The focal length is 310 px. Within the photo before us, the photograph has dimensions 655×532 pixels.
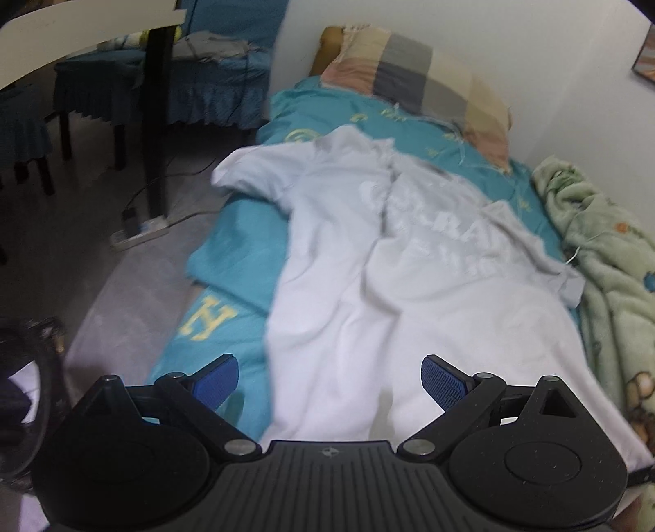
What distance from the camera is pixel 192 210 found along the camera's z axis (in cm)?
86.0

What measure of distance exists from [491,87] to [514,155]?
39.1cm

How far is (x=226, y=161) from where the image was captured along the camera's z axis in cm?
39.5

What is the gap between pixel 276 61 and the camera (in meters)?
1.012

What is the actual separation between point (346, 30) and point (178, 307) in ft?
3.527

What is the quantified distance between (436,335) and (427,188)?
272 millimetres

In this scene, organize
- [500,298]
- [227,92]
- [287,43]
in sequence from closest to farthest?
1. [500,298]
2. [227,92]
3. [287,43]

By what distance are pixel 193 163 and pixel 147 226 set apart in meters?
0.378

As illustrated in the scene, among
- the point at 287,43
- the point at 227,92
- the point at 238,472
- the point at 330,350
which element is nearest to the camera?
the point at 238,472

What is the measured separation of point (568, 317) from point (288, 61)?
4.233 ft

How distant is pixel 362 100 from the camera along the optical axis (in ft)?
2.403

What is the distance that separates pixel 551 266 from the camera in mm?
470

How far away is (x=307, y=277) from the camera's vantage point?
0.942ft

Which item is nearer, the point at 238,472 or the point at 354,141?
the point at 238,472

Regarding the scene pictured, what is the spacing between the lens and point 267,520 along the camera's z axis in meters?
0.039

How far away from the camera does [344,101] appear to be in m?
0.676

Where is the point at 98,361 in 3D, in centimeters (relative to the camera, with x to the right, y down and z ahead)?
(-51.4, 16.9, 51.4)

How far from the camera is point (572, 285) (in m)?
0.482

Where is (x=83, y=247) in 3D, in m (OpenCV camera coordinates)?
(-0.701, -0.106, 0.649)

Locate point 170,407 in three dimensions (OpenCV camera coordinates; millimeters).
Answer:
(-47, 36, 76)

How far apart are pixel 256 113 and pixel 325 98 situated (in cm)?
30.3

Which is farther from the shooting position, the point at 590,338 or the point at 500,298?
the point at 590,338

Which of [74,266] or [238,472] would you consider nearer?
[238,472]
